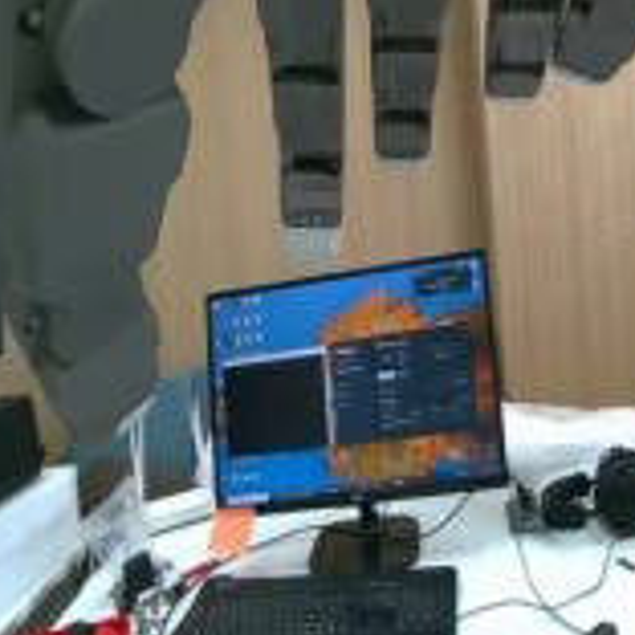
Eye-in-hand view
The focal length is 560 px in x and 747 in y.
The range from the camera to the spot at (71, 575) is 1.34 metres.
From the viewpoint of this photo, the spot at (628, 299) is 2.41 metres away.
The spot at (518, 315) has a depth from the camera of 2.44 metres.
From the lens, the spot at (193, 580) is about 1.09 metres away.
